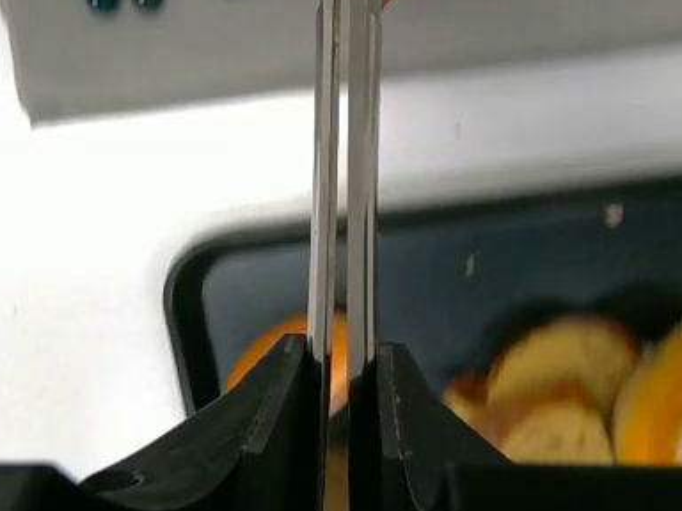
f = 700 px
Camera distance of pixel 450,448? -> Around 8.7 cm.
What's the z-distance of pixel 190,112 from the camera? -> Around 37.4 cm.
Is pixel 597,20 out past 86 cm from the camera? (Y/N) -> N.
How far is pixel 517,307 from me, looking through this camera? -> Around 38.9 cm.
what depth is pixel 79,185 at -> Around 38.4 cm.
